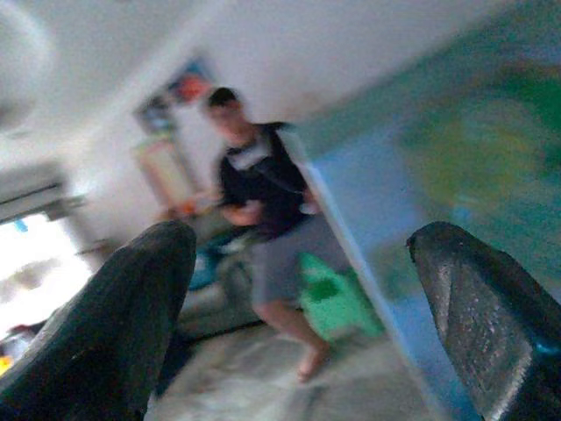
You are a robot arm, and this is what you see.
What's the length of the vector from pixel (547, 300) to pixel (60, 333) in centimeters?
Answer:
8.6
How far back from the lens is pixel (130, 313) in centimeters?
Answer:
6.3
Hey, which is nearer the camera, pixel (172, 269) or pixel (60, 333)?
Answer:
pixel (60, 333)
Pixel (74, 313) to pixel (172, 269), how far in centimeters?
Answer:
2.3
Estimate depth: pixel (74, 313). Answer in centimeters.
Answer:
6.2
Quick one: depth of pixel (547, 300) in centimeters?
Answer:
6.5
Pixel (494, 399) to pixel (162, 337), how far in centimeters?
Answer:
6.6
